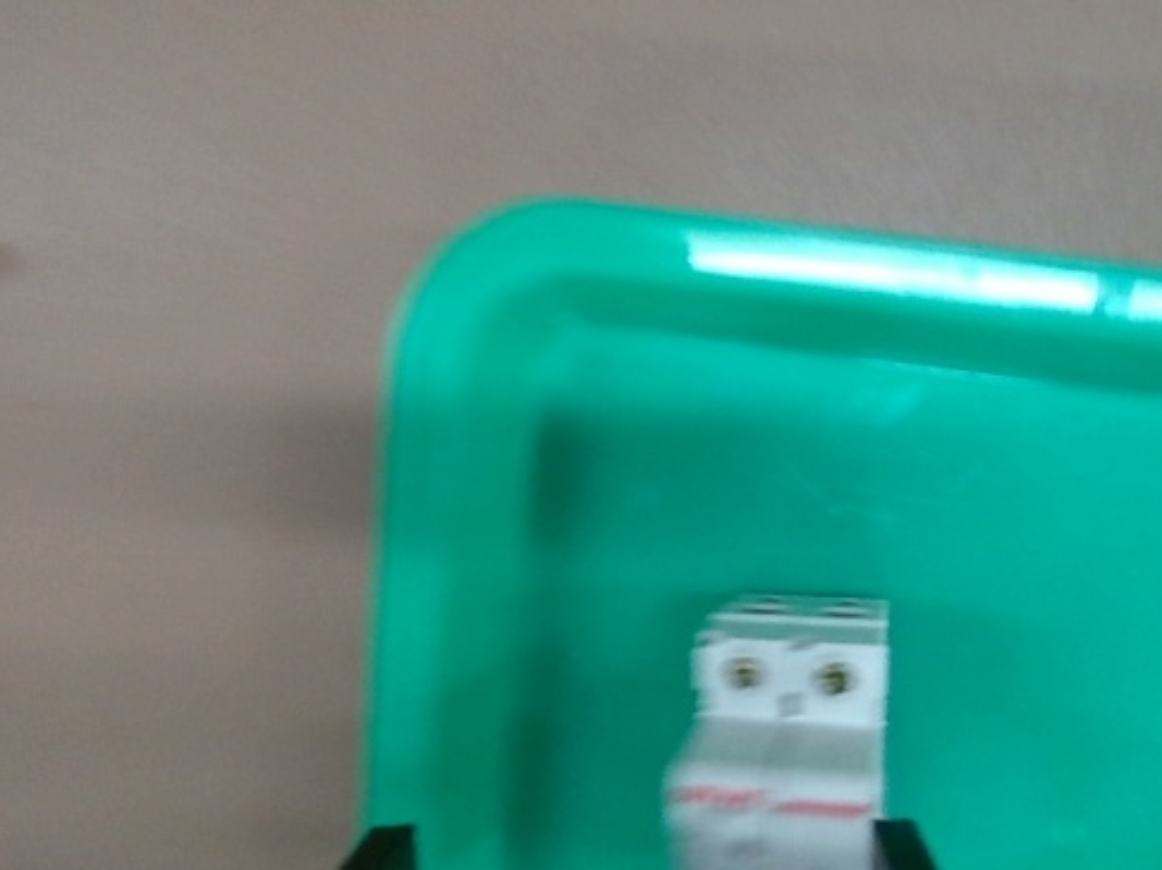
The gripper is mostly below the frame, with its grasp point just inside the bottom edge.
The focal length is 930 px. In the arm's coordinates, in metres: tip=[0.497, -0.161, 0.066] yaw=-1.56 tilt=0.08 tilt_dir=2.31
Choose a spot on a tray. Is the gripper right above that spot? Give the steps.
Tray: at (1153, 505)
Where the gripper would land: (672, 713)
Offset right in the image ≈ 0.113 m
Offset up in the image ≈ 0.052 m
Image right, in the arm's axes = (cos(yaw), sin(yaw)) = (cos(-1.56), sin(-1.56)) = (0.011, -1.000)
Image up, in the arm's axes = (-sin(yaw), cos(yaw)) = (1.000, 0.011)
Move = offset right · image right + offset up · image up = 0.113 · (0.011, -1.000) + 0.052 · (1.000, 0.011) = (0.053, -0.112) m
Goal = tip + move = (0.497, -0.161) + (0.053, -0.112) = (0.550, -0.273) m
Distance to move = √(0.053² + (-0.112)²) = 0.124 m
Lined up (within 0.02 m)? 0.124 ≥ 0.02, so no
